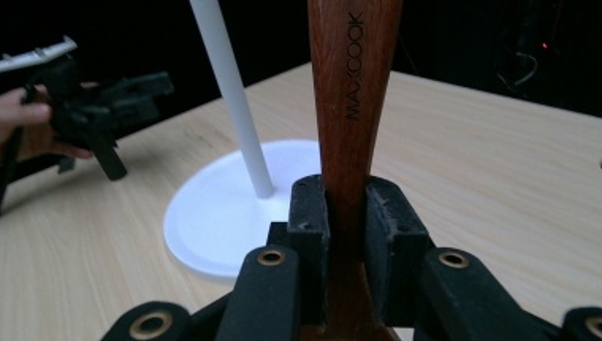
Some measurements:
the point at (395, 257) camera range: 0.071 m.
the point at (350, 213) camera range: 0.091 m.
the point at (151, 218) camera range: 0.375 m.
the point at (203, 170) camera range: 0.413 m.
